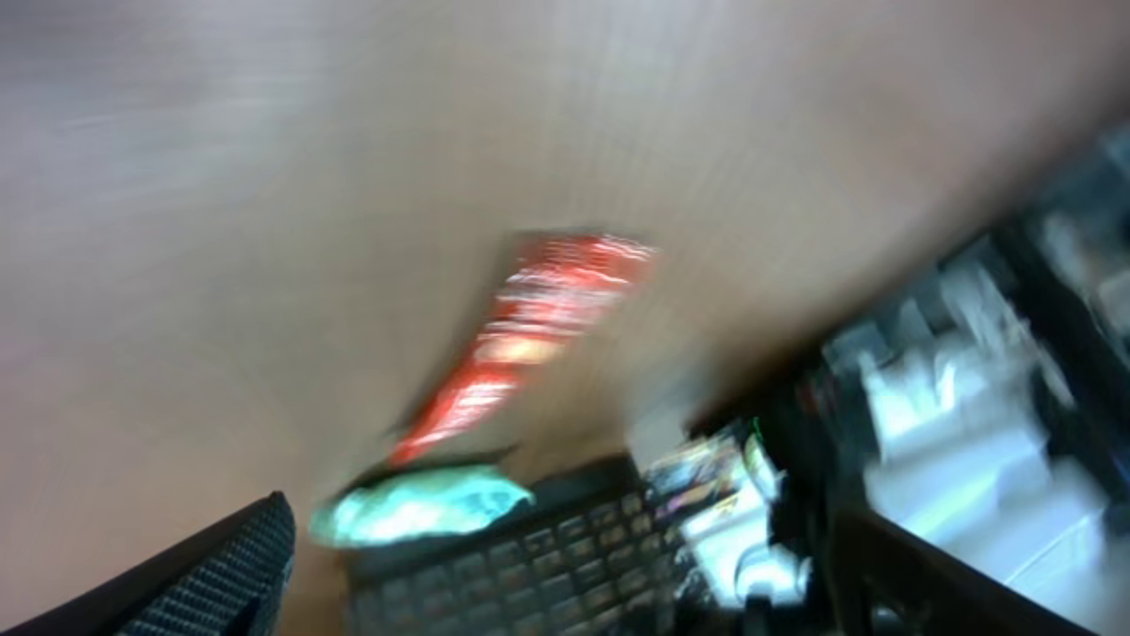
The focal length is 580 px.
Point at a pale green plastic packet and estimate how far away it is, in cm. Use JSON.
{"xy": [436, 502], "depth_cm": 32.7}
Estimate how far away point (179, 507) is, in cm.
24.0
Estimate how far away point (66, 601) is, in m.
0.300
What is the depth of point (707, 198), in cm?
17.3
